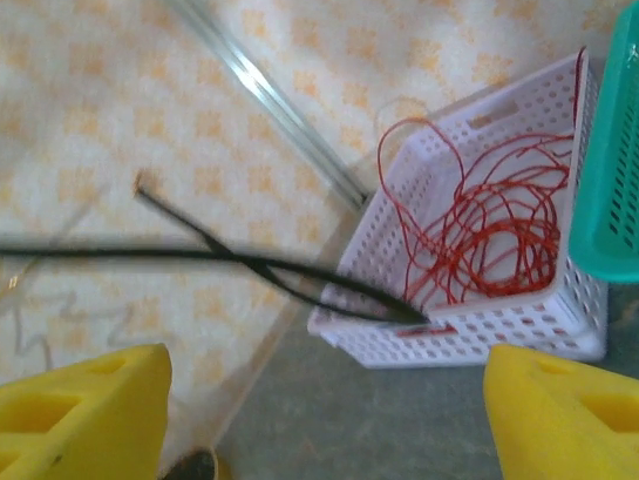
left or right the teal basket located at [633, 234] ... right
the white basket located at [561, 320] separation from fingertips (metres) ... 0.257
TCP to the teal basket located at [633, 234] along tool axis (metres) ... 0.176
